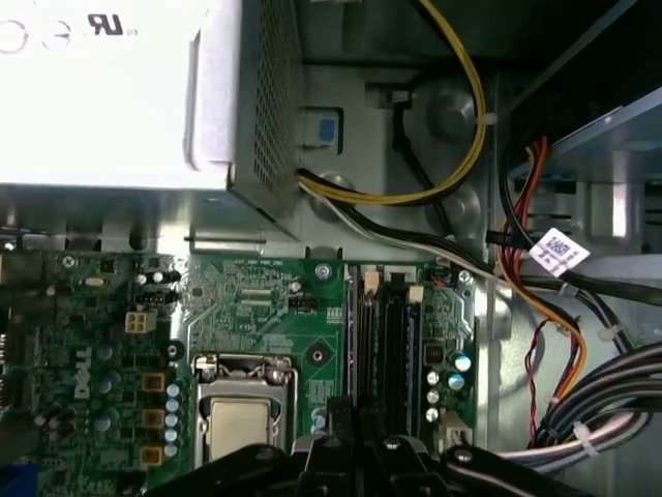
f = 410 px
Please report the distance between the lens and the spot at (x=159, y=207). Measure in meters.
0.100 m
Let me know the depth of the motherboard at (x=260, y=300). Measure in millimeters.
212 mm
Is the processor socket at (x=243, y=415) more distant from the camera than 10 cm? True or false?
true
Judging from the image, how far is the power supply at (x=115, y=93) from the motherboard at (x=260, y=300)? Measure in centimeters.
15.0 cm
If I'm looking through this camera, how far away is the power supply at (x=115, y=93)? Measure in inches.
2.8 in
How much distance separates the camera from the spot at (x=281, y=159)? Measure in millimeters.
138 mm
